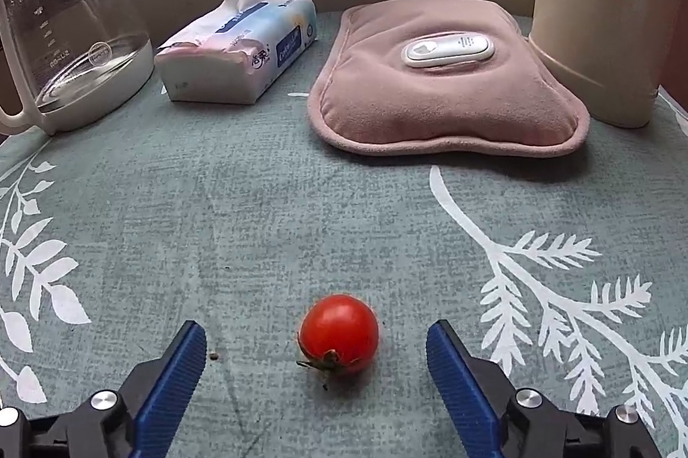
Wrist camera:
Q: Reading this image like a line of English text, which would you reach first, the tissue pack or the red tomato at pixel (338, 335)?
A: the tissue pack
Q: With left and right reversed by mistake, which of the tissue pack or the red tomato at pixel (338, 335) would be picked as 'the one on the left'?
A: the red tomato
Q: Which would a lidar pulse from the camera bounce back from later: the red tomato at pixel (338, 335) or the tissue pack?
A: the tissue pack
